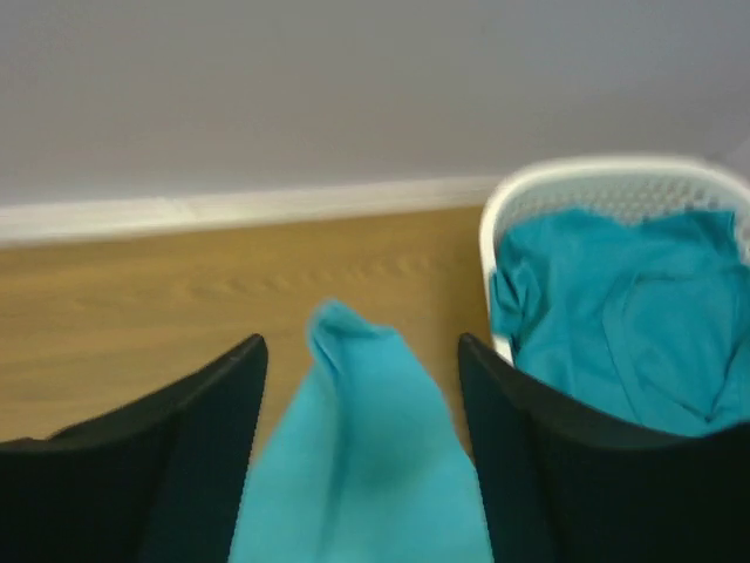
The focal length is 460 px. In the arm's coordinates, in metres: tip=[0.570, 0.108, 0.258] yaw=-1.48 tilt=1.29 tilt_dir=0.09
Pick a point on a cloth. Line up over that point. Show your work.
Cloth: at (363, 477)
Where the gripper would land: (364, 430)
Gap right in the picture ≈ 0.000 m
Gap up in the picture ≈ -0.035 m
Picture right, in the arm's axes = (cos(yaw), sin(yaw)) = (cos(-1.48), sin(-1.48)) = (0.091, -0.996)
Picture up, in the arm's axes = (-sin(yaw), cos(yaw)) = (0.996, 0.091)
Move = gap right × picture right + gap up × picture up = 0.000 × (0.091, -0.996) + (-0.035) × (0.996, 0.091) = (-0.035, -0.003) m
Target = tip + move = (0.570, 0.108) + (-0.035, -0.003) = (0.535, 0.105) m
Distance to move = √((-0.035)² + (-0.003)²) = 0.035 m
Already lined up (within 0.02 m)? 0.035 ≥ 0.02, so no
